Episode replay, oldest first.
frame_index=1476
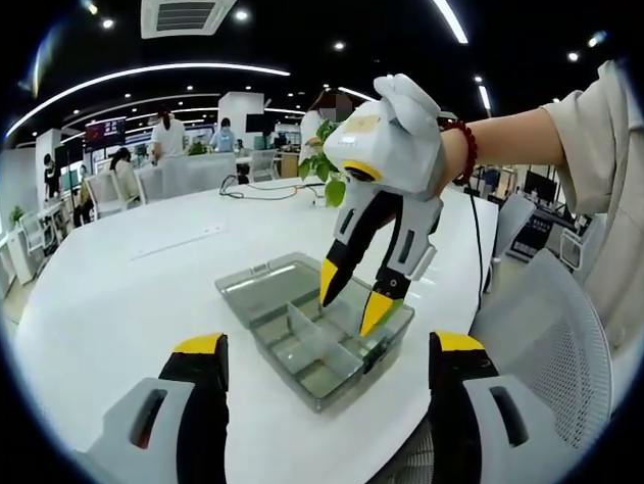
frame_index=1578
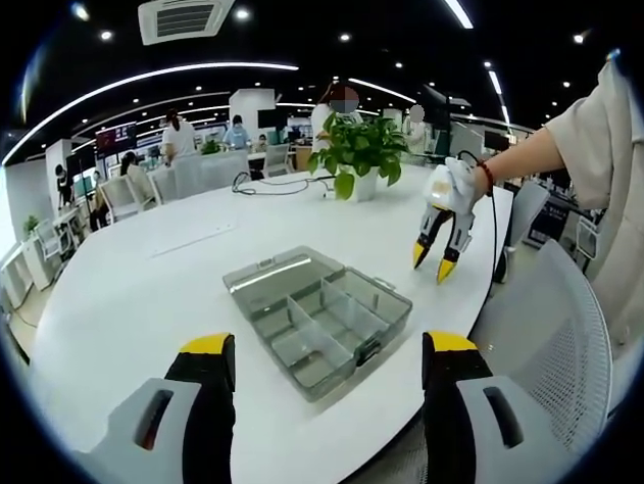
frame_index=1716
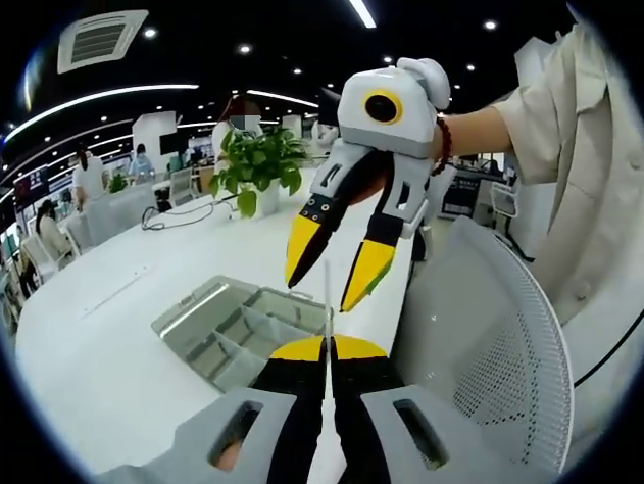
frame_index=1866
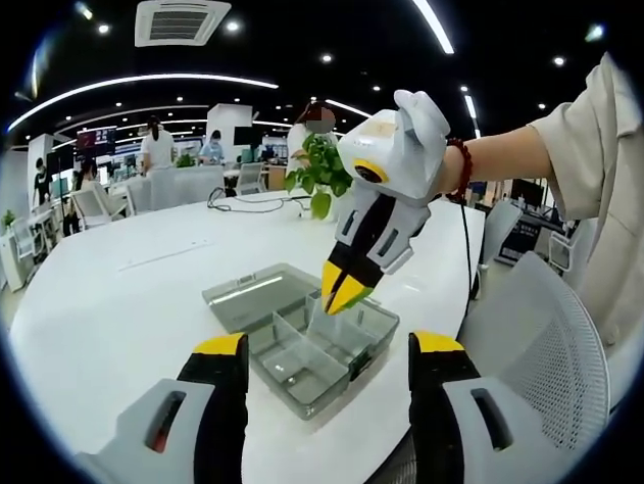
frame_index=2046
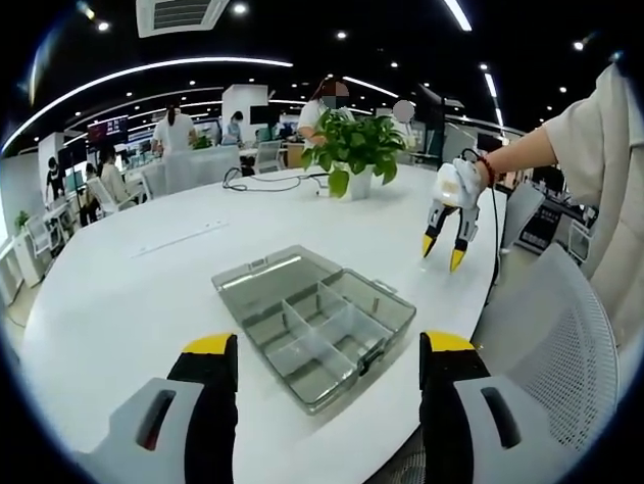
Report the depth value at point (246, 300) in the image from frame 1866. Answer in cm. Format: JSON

{"answer_cm": 29.0}

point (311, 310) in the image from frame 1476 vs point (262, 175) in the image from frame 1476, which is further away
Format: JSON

{"answer": "point (262, 175) in the image from frame 1476"}

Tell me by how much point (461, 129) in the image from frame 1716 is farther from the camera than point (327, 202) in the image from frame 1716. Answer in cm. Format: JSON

{"answer_cm": 3.2}

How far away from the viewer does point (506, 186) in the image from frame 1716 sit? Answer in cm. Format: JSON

{"answer_cm": 158.0}

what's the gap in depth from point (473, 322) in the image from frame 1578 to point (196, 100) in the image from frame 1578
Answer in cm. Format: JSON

{"answer_cm": 401.5}

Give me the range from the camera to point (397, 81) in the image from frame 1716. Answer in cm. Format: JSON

{"answer_cm": 10.7}

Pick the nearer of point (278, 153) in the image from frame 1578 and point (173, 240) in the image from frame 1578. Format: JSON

{"answer": "point (173, 240) in the image from frame 1578"}

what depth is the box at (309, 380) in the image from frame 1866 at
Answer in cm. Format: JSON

{"answer_cm": 20.1}

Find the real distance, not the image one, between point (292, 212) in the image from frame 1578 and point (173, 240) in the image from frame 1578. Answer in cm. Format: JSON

{"answer_cm": 37.2}

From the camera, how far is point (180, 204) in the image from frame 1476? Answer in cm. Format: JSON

{"answer_cm": 77.3}

